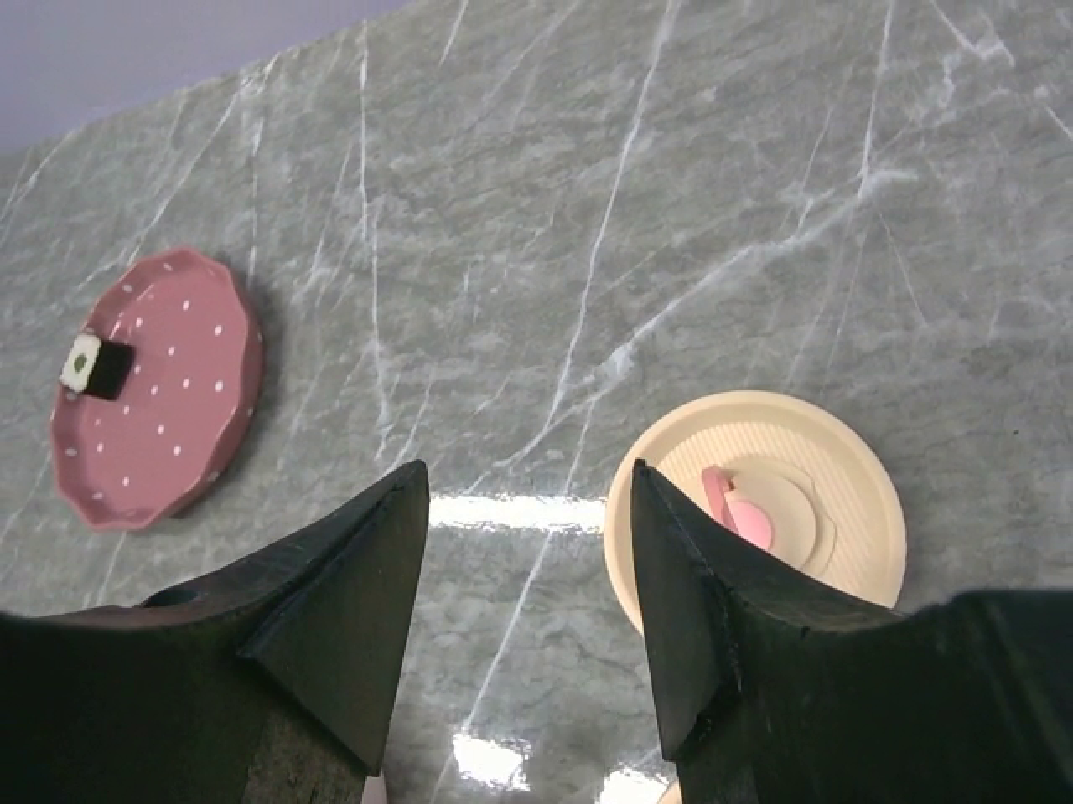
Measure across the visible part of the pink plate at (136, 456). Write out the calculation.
Physical size: about 18.7 cm
Edges: (103, 528), (213, 262)
Apparent size = sqrt((213 - 103)^2 + (528 - 262)^2) = 288 px
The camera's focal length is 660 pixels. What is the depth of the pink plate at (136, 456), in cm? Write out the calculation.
Distance = focal length * physical size / apparent size = 660 * 18.7 / 288 = 42.9 cm
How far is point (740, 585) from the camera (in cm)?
7.9
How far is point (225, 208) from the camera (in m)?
0.482
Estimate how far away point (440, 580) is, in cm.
33.2
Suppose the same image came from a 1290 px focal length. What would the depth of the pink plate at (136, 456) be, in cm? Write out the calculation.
Distance = focal length * physical size / apparent size = 1290 * 18.7 / 288 = 83.8 cm
